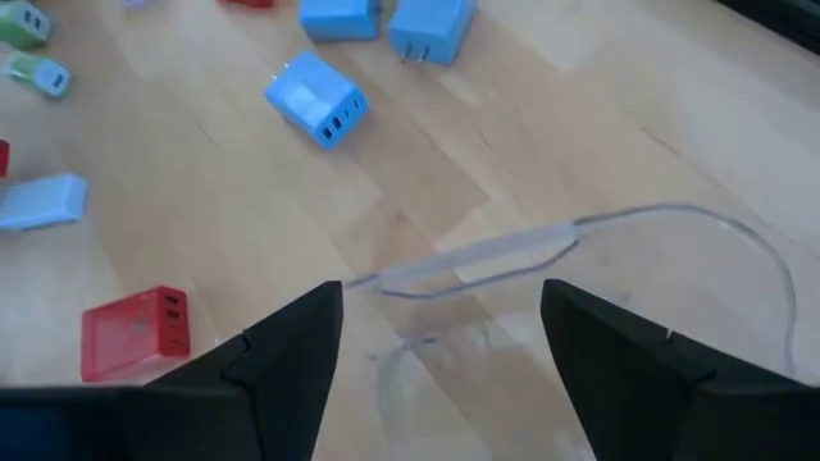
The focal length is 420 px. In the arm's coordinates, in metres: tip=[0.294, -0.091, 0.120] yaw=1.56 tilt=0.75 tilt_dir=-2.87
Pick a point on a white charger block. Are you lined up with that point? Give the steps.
White charger block: pixel (41, 202)
Where the gripper would land if it went straight down: (487, 341)
Error right in the picture ~ -0.332 m
Error up in the picture ~ 0.107 m
Picture right, in the arm's axes = (cos(yaw), sin(yaw)) = (cos(1.56), sin(1.56)) = (0.011, 1.000)
Picture up, in the arm's axes = (-sin(yaw), cos(yaw)) = (-1.000, 0.011)
Move = error right * picture right + error up * picture up = -0.332 * (0.011, 1.000) + 0.107 * (-1.000, 0.011) = (-0.111, -0.331) m
Target = tip + move = (0.294, -0.091) + (-0.111, -0.331) = (0.183, -0.422) m
Length of the move = sqrt((-0.111)**2 + (-0.331)**2) = 0.349 m
Lined up (within 0.02 m)? 0.349 >= 0.02, so no
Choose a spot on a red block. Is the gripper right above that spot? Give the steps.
Red block: pixel (135, 328)
Where the gripper would land if it went straight down: (487, 341)
Error right in the picture ~ -0.210 m
Error up in the picture ~ 0.009 m
Picture right, in the arm's axes = (cos(yaw), sin(yaw)) = (cos(1.56), sin(1.56)) = (0.011, 1.000)
Picture up, in the arm's axes = (-sin(yaw), cos(yaw)) = (-1.000, 0.011)
Move = error right * picture right + error up * picture up = -0.210 * (0.011, 1.000) + 0.009 * (-1.000, 0.011) = (-0.011, -0.210) m
Target = tip + move = (0.294, -0.091) + (-0.011, -0.210) = (0.283, -0.301) m
Length of the move = sqrt((-0.011)**2 + (-0.210)**2) = 0.210 m
Lined up (within 0.02 m)? 0.210 >= 0.02, so no
